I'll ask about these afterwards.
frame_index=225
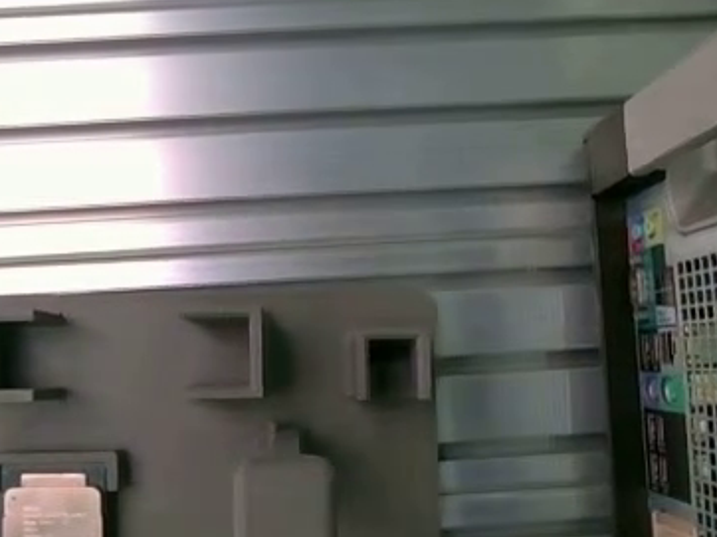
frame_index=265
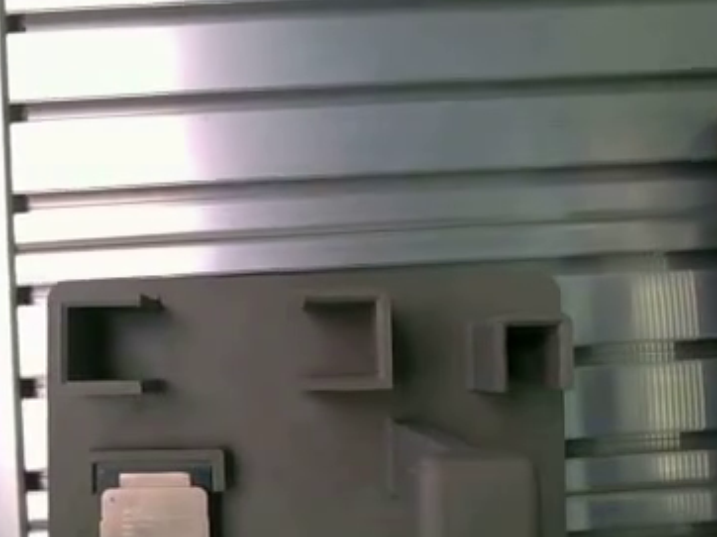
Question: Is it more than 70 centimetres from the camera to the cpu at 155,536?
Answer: No

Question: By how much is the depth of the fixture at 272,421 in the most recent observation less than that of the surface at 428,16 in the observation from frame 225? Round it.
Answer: 6 centimetres

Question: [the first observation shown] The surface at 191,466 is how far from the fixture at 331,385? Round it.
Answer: Roughly 7 centimetres

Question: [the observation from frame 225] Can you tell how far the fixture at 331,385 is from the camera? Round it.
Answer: Roughly 36 centimetres

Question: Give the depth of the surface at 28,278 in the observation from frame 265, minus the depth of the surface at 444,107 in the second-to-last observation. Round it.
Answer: -5 centimetres

